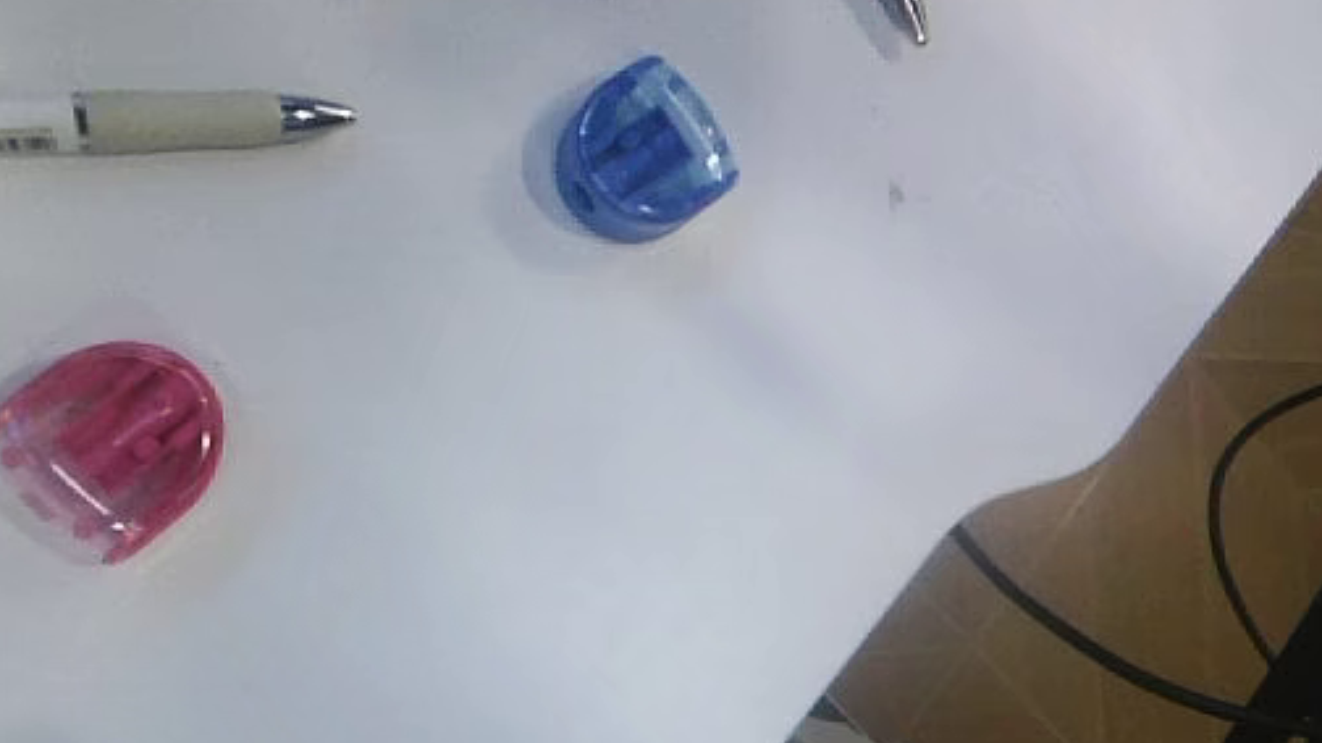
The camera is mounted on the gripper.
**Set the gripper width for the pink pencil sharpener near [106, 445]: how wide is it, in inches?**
1.6in

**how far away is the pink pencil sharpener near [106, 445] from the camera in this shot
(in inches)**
10.0in

